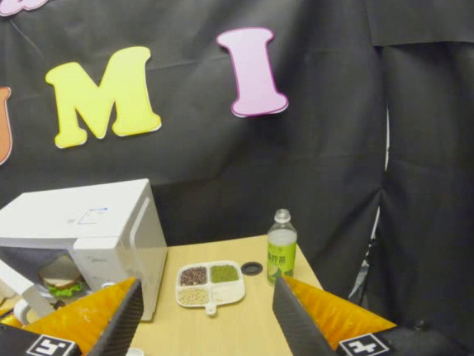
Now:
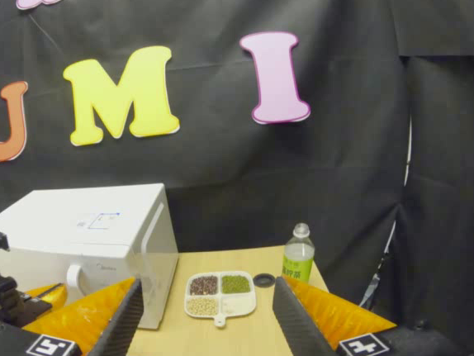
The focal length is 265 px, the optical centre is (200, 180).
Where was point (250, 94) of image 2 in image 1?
[229, 89]
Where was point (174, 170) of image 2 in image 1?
[159, 167]
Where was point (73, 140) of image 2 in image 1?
[58, 143]
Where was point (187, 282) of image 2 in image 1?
[177, 274]
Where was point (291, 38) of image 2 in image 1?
[267, 33]
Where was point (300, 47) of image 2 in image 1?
[276, 41]
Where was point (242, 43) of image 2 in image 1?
[219, 40]
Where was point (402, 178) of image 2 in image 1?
[382, 163]
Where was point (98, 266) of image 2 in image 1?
[89, 258]
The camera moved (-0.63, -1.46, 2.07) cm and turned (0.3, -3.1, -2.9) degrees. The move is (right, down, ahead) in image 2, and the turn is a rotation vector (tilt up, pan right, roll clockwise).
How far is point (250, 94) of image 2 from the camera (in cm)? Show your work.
In image 1: (229, 89)
Lens distortion: too large to triangulate
Depth ≈ 70.1 cm
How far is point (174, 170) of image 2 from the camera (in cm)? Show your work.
In image 1: (159, 167)
Lens distortion: small
Corrected for the turn = (159, 167) rotated by (-0.3, 3.1, 2.9) degrees = (174, 167)
Shift in y = 167 - 170 = -3 px, too small to triangulate
Depth ≈ 79.3 cm
